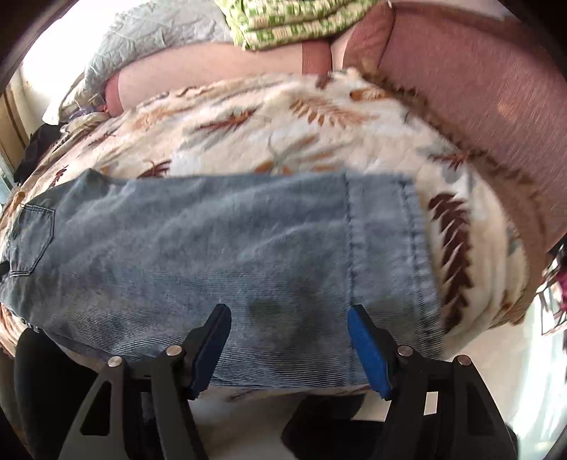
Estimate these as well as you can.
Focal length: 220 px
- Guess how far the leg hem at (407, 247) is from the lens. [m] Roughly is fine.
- It's about 0.15 m away.
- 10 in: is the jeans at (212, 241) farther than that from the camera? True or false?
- False.
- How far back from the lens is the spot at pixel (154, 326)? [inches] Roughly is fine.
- Its depth is about 5 in.
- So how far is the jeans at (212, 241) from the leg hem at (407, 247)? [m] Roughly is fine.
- Straight line: 0.15 m.
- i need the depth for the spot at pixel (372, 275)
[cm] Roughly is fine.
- Maybe 15 cm.
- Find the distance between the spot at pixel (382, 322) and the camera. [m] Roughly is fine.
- I'd estimate 0.13 m.
